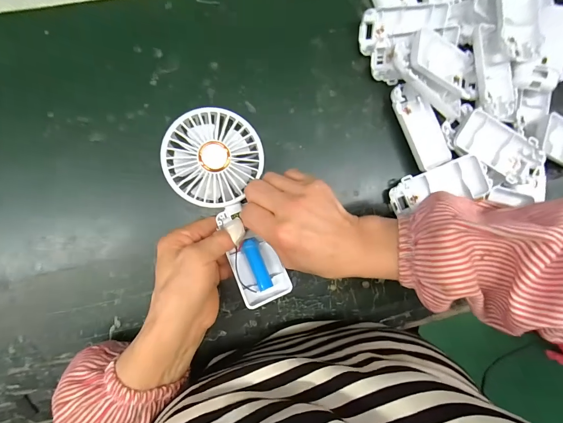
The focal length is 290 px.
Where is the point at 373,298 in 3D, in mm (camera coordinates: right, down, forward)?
(101, 95, 323)

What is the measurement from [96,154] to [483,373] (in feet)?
2.105

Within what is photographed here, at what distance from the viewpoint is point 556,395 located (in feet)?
0.892

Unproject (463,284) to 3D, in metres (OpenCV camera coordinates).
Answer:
(0.113, 0.046, 0.183)

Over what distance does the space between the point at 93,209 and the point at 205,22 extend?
0.316m

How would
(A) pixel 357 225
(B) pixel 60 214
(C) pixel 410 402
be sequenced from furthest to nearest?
(B) pixel 60 214 > (A) pixel 357 225 > (C) pixel 410 402

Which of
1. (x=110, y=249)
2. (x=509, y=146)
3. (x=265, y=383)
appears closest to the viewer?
(x=265, y=383)

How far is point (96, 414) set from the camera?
0.214 metres

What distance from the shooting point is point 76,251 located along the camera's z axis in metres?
0.286

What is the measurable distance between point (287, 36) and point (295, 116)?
0.081 metres

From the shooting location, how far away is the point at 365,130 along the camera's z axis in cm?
32.1

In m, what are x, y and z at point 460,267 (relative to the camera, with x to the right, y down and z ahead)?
(0.111, 0.034, 0.182)

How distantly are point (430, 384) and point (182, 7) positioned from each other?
379 mm

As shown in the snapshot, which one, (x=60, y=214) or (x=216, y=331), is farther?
(x=60, y=214)

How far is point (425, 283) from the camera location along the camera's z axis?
199 millimetres

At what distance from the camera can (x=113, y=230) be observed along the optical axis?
0.464 meters

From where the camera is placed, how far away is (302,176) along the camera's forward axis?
0.255 m

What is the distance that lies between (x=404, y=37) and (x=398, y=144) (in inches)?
4.16

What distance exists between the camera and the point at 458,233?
0.182 m

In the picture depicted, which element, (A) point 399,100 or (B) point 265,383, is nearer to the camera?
(B) point 265,383

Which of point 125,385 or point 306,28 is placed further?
point 306,28

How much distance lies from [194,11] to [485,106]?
317mm

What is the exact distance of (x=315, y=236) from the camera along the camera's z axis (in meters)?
0.217
